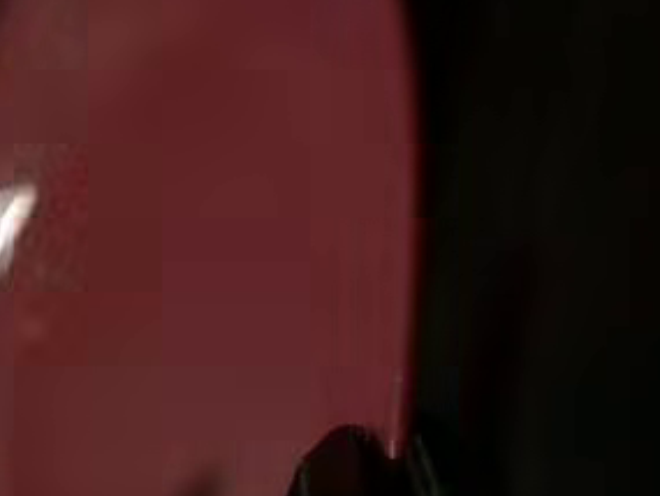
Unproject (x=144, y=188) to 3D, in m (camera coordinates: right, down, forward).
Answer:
(-0.038, -0.012, 0.192)

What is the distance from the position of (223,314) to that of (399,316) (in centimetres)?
6.4

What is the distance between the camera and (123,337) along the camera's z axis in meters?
0.188

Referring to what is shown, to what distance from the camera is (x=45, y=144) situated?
0.718 ft

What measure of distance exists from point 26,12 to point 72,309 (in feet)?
0.225

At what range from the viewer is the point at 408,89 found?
10.2 cm

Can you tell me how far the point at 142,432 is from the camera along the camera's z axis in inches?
6.79

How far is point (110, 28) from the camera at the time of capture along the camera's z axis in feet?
0.664

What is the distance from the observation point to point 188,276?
172 millimetres

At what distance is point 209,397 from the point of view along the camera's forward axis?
156 mm

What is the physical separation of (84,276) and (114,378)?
28 mm

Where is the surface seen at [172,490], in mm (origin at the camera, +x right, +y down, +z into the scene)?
(-27, 42, 159)

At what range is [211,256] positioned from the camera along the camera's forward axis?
16.7cm

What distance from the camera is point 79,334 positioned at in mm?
203

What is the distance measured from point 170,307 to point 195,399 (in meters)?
0.022

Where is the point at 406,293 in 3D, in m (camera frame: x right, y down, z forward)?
(0.008, 0.005, 0.099)

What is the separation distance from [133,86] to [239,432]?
0.283 ft

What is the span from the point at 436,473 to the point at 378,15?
55 mm
